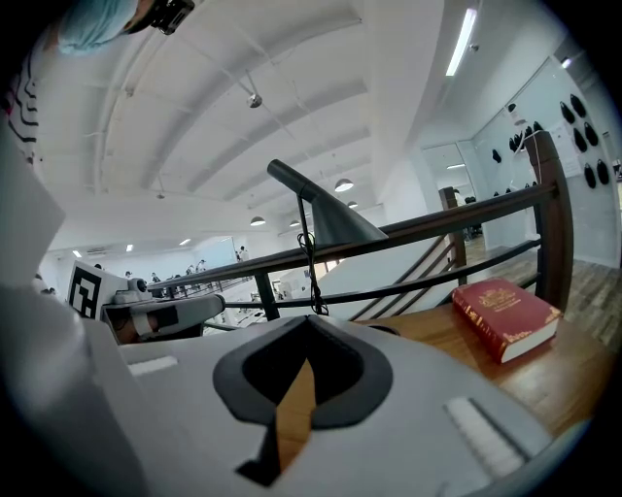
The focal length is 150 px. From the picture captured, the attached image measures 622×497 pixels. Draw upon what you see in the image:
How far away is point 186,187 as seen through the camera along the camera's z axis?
11.936ft

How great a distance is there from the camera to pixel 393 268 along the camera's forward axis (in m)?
1.782

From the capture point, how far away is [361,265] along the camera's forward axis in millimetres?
1992

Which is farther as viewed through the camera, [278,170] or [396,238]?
[396,238]

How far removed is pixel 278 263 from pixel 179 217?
5.650 meters

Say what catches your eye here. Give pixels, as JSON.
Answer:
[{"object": "red book", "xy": [504, 314]}]

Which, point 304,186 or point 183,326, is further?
point 304,186

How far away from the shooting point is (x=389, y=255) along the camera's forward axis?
185.3cm

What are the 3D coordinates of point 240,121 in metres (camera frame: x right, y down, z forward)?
(-1.368, -2.482, 2.315)

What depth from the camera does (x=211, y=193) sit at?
447.8 centimetres

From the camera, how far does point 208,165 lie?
3197mm

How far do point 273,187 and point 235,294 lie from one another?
4.315 meters

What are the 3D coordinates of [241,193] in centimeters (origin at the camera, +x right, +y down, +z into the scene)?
(-245.7, -185.8, 501.4)

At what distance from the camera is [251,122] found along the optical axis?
96.14 inches

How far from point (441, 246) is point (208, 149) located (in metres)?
4.744

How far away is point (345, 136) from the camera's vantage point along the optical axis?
347.9 cm

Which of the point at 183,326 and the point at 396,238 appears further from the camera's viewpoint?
the point at 396,238

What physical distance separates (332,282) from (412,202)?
2675mm
